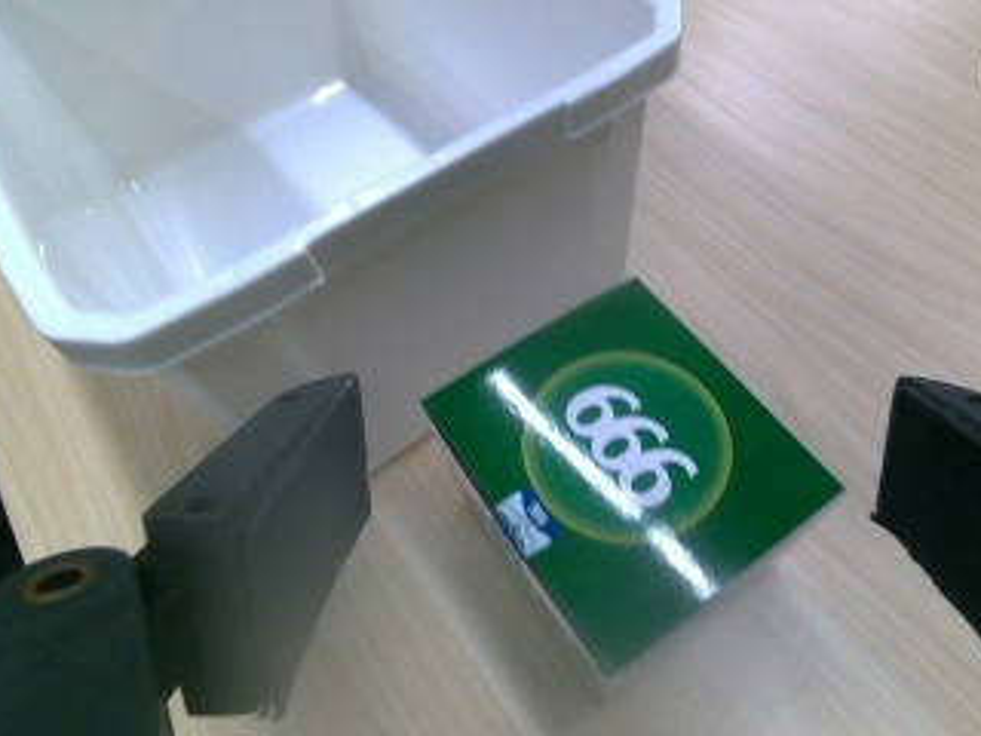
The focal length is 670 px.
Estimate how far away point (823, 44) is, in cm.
37.0
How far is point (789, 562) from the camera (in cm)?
22.7
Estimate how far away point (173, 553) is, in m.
0.064
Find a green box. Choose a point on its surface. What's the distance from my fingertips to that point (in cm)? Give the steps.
Where the fingertips would meet: pixel (615, 406), depth: about 11.2 cm
Green box: pixel (642, 479), depth: about 16.6 cm
Forward = object depth - fingertip depth = 16.6 - 11.2 = 5.4 cm
Right of the fingertips: about 1.1 cm
Down from the fingertips: about 2.1 cm
Distance = sqrt(forward^2 + right^2 + down^2) = sqrt(5.4^2 + 1.1^2 + 2.1^2) = 5.9 cm
